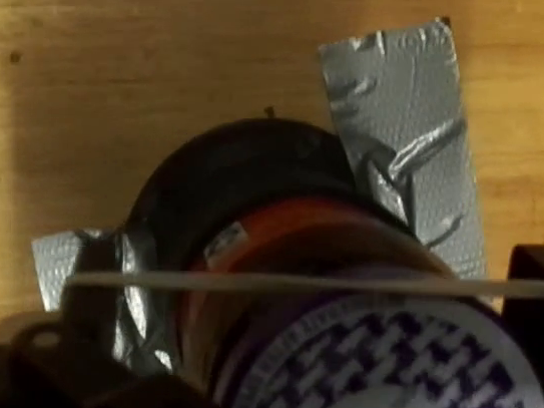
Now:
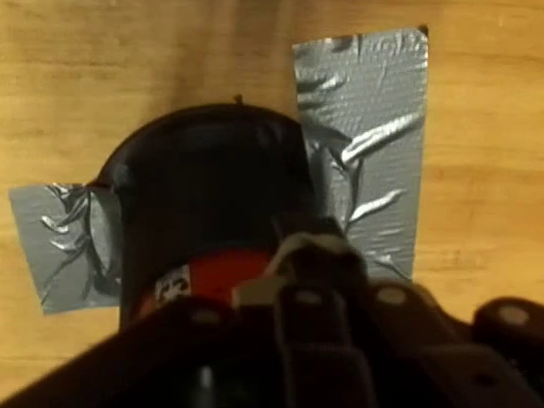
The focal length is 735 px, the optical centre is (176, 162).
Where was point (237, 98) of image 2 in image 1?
[269, 111]
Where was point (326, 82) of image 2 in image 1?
[357, 87]
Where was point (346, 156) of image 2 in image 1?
[393, 172]
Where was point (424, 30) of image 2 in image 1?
[446, 22]
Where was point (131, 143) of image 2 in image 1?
[161, 171]
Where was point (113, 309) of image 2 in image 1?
hidden
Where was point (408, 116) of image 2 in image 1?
[449, 121]
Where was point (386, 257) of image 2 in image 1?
hidden
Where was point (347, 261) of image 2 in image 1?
on the gripper
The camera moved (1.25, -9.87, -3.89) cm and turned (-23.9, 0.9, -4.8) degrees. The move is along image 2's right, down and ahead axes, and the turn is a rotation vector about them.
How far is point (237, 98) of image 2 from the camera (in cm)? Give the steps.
Match in image 1: (269, 111)
Lens distortion: small
Corrected for the turn = (269, 111) rotated by (23.9, -0.9, 4.8) degrees = (287, -217)
Parallax in y = -217 - 98 = -315 px
Pixels from centre = -217 - 162 = -379 px
Depth = (focal length * move down - pixels from centre * move ahead) / parallax = (735 * (-9.87) - (-379) * (-3.89)) / (-315) = (-7254.45 - 1474.31) / (-315) = -8728.76 / (-315) = 27.7 cm
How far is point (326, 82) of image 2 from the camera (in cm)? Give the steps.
Match in image 1: (357, 87)
Lens distortion: small
Corrected for the turn = (357, 87) rotated by (23.9, -0.9, 4.8) degrees = (390, -238)
Parallax in y = -238 - 82 = -320 px
Pixels from centre = -238 - 162 = -400 px
Depth = (focal length * move down - pixels from centre * move ahead) / parallax = (735 * (-9.87) - (-400) * (-3.89)) / (-320) = (-7254.45 - 1556) / (-320) = -8810.45 / (-320) = 27.5 cm
